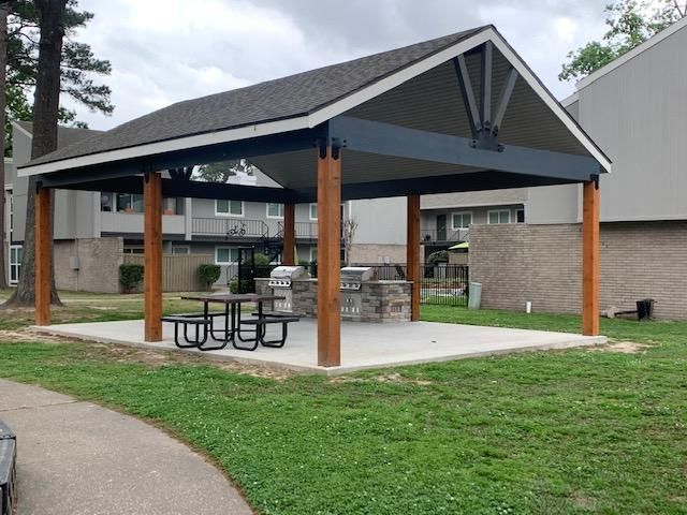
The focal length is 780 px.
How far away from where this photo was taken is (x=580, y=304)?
20.2 m

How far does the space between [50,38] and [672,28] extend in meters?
15.5

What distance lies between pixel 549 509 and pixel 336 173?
577cm

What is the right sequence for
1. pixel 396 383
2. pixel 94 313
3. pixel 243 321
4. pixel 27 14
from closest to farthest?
pixel 396 383 → pixel 243 321 → pixel 94 313 → pixel 27 14

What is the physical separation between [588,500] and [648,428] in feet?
7.14

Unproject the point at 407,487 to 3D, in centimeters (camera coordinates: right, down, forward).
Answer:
(41, 148, 500)

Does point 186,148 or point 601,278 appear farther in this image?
point 601,278

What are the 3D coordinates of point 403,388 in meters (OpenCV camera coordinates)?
(0.65, 1.44, 8.50)

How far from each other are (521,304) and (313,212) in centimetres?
2494

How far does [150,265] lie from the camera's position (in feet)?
41.4

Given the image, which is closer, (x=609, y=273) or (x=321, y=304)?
(x=321, y=304)

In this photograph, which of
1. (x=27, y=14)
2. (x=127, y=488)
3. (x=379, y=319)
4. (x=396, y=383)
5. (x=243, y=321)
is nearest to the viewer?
(x=127, y=488)

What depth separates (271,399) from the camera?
25.8ft

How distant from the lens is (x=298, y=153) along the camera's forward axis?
54.5 ft

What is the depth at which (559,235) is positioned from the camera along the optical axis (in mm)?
20688

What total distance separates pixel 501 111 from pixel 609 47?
3956cm

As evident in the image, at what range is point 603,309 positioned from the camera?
19.9 metres

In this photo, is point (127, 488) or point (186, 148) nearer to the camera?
point (127, 488)

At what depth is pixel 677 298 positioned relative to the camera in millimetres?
18656

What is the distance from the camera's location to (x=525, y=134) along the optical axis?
14023mm

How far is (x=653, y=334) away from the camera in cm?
1534

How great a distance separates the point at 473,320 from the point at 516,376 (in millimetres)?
8754

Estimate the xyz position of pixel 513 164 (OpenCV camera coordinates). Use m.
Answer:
(2.68, -1.46, 12.22)
